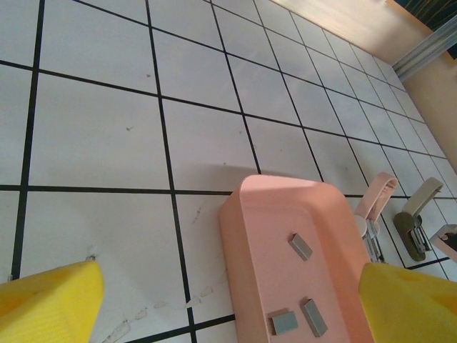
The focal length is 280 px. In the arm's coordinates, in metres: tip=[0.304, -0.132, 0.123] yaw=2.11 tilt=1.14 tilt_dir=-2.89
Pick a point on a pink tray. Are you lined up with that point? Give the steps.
Pink tray: pixel (285, 189)
Spot straight below the gripper: (133, 316)
Gap right in the picture ≈ 0.110 m
Gap up in the picture ≈ 0.108 m
Picture right, in the arm's axes = (cos(yaw), sin(yaw)) = (cos(2.11), sin(2.11)) = (-0.513, 0.858)
Picture up, in the arm's axes = (-sin(yaw), cos(yaw)) = (-0.858, -0.513)
Move = gap right * picture right + gap up * picture up = 0.110 * (-0.513, 0.858) + 0.108 * (-0.858, -0.513) = (-0.149, 0.039) m
Target = tip + move = (0.304, -0.132) + (-0.149, 0.039) = (0.155, -0.093) m
Distance to move = sqrt((-0.149)^2 + 0.039^2) = 0.154 m
Lined up (within 0.02 m)? 0.154 >= 0.02, so no
